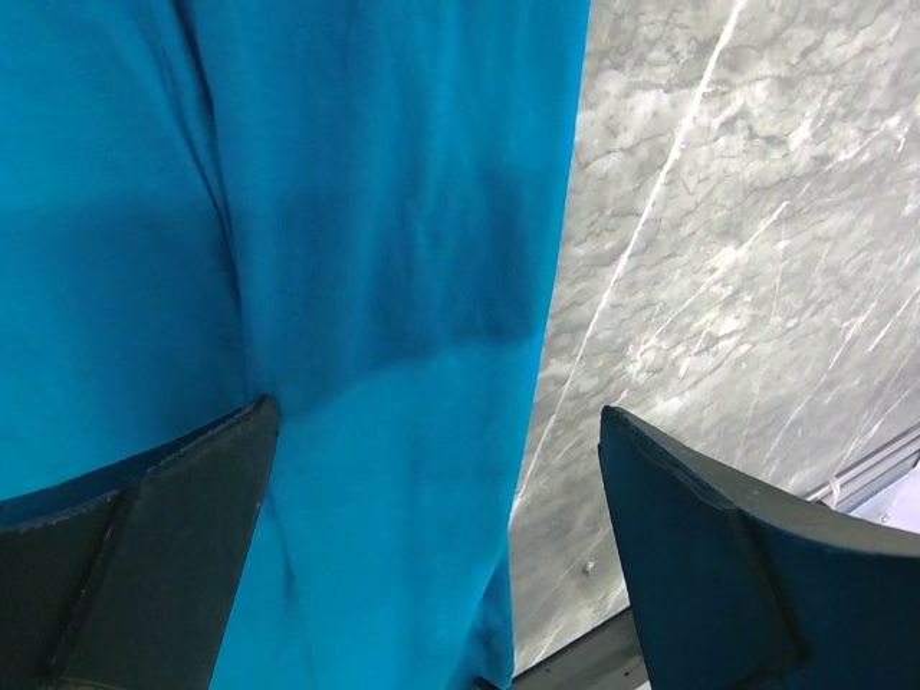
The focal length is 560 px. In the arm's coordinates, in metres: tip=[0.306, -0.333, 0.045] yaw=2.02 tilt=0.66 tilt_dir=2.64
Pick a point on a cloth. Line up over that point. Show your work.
Cloth: at (361, 288)
Going straight down, the gripper lands at: (396, 375)
Error right in the image ≈ -0.009 m
Error up in the image ≈ 0.030 m
Image right, in the arm's axes = (cos(yaw), sin(yaw)) = (cos(2.02), sin(2.02)) = (-0.434, 0.901)
Image up, in the arm's axes = (-sin(yaw), cos(yaw)) = (-0.901, -0.434)
Move = error right × image right + error up × image up = -0.009 × (-0.434, 0.901) + 0.030 × (-0.901, -0.434) = (-0.023, -0.021) m
Goal = tip + move = (0.306, -0.333) + (-0.023, -0.021) = (0.283, -0.354) m
Distance to move = √((-0.023)² + (-0.021)²) = 0.031 m
Lined up before the move (within 0.02 m)? 0.031 ≥ 0.02, so no
